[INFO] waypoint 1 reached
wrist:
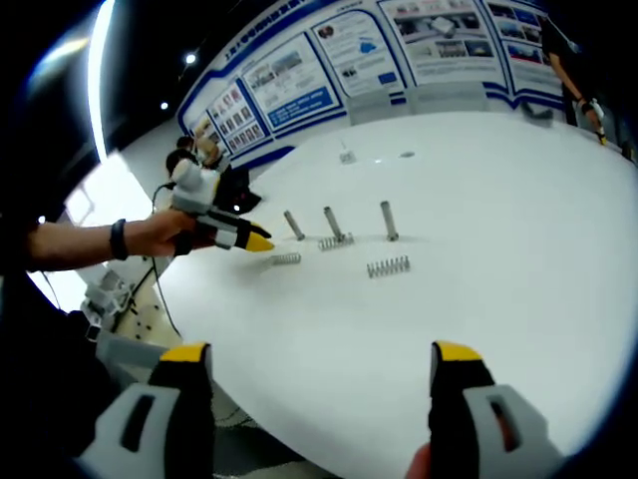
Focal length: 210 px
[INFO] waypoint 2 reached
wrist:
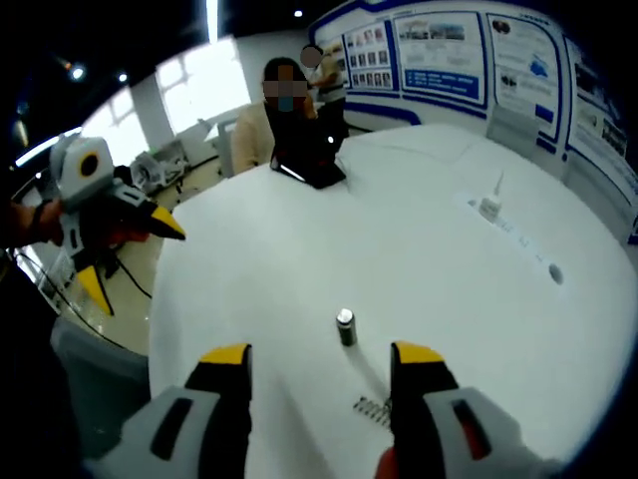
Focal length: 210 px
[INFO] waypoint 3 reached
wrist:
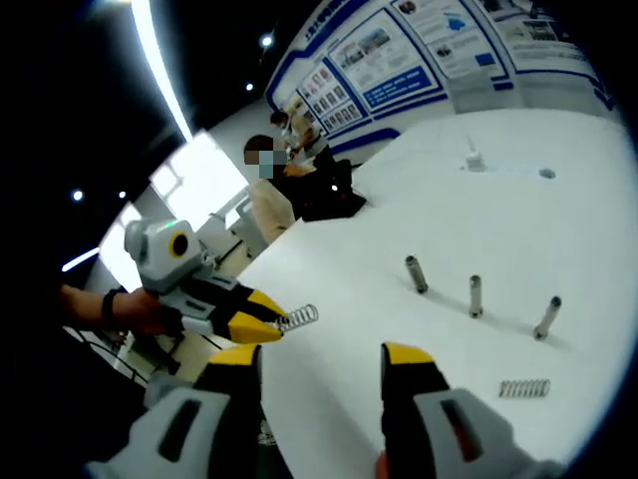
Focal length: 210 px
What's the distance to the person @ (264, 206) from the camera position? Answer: 95.8 centimeters
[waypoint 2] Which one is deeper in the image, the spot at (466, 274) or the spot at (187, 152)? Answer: The spot at (187, 152)
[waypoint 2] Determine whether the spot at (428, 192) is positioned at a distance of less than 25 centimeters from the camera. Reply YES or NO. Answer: NO
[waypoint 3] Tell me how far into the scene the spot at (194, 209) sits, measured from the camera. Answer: 367.2 centimeters
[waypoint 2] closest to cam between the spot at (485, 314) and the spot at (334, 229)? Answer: The spot at (485, 314)
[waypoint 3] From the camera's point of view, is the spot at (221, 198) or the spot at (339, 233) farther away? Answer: The spot at (221, 198)
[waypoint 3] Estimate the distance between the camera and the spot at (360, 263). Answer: 35.6 centimeters
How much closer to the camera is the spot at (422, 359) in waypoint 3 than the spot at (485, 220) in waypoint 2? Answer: 19.3 centimeters
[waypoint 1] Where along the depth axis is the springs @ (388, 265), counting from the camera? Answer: 23.5 centimeters
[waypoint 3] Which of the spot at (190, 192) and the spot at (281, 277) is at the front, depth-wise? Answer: The spot at (281, 277)
